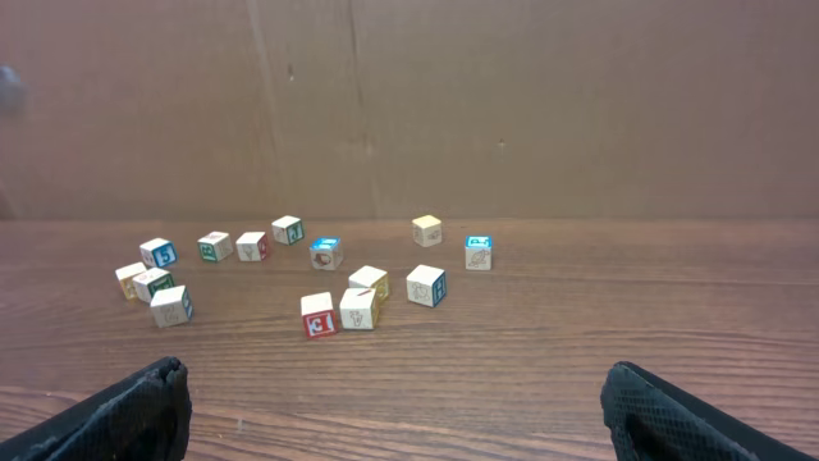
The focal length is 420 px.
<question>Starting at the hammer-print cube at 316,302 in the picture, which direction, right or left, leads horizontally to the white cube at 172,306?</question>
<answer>left</answer>
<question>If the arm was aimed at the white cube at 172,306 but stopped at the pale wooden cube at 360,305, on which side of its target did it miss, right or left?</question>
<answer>right</answer>
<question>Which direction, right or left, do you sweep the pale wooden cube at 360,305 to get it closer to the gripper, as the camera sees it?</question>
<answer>right</answer>
